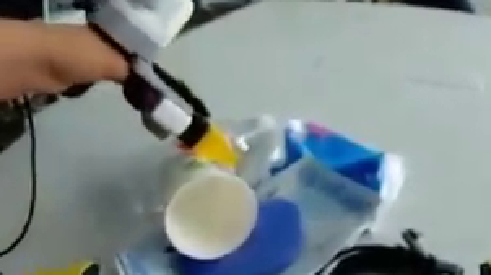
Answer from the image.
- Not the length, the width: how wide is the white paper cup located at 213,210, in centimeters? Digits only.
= 6.8
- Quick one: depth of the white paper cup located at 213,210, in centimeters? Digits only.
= 25.2
